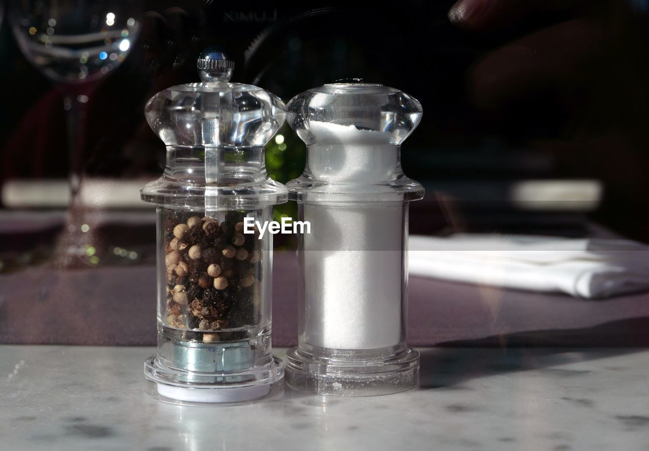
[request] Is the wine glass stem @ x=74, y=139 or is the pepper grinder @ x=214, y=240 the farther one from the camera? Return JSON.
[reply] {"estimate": "wine glass stem"}
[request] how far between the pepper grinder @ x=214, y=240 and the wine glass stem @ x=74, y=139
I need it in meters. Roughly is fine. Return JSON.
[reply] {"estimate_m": 0.28}
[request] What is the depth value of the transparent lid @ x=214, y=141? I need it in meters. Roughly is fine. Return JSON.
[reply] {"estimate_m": 0.47}
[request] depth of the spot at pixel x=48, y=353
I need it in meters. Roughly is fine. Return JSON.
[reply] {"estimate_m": 0.55}
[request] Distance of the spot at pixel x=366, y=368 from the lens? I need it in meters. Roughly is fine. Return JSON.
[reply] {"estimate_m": 0.48}
